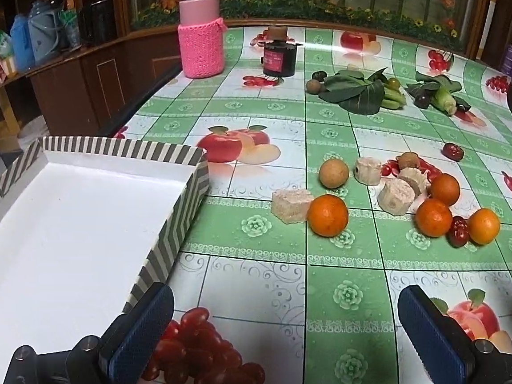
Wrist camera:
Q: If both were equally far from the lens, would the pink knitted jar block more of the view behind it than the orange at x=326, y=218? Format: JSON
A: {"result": "yes"}
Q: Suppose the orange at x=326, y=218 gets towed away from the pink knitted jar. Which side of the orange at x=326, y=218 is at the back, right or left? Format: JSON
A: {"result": "left"}
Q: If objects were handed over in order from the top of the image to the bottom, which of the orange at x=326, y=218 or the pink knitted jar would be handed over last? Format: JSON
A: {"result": "the orange"}
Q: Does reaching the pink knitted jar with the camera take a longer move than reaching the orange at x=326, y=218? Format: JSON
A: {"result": "yes"}
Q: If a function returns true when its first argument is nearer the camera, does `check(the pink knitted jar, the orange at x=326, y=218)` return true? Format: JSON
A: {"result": "no"}
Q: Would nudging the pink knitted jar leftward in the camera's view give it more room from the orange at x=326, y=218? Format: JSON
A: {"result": "yes"}
